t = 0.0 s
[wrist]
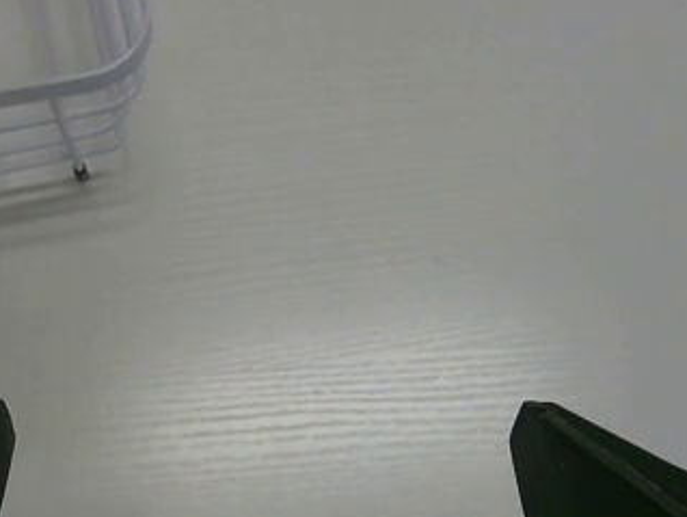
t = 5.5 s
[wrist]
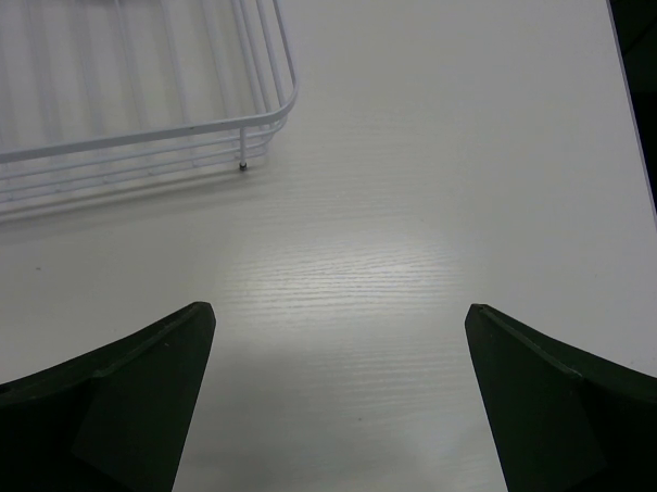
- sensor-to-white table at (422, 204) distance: 343mm
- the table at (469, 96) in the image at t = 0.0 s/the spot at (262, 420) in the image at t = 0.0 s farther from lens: The table at (469, 96) in the image at t = 0.0 s
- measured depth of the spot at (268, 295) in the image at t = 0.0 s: 345mm
